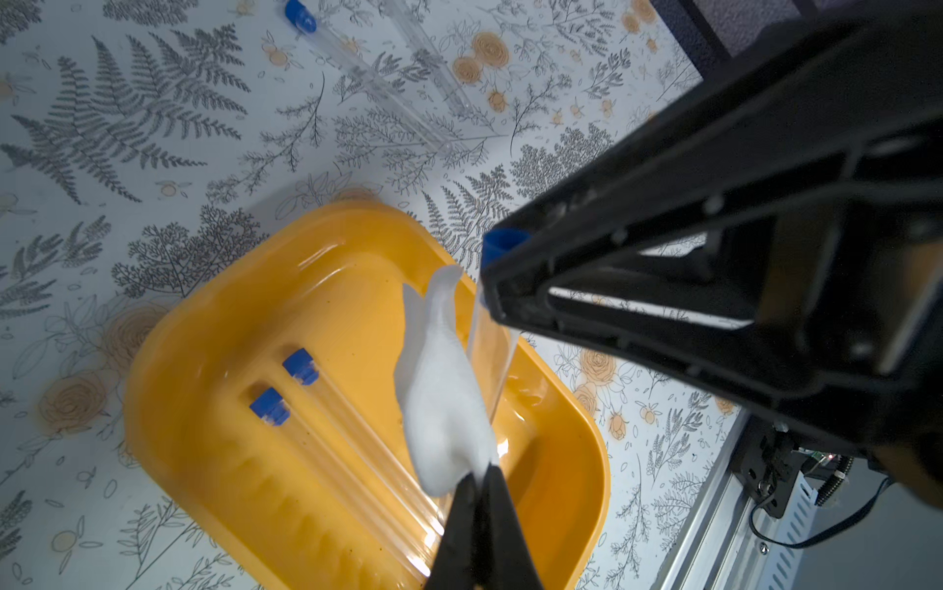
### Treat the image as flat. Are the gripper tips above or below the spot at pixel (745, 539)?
The gripper tips appear above the spot at pixel (745, 539) in the image.

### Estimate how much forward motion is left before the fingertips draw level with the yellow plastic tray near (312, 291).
Approx. 14.0 centimeters.

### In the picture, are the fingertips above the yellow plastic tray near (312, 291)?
No.

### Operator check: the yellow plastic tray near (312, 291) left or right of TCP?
That's left.

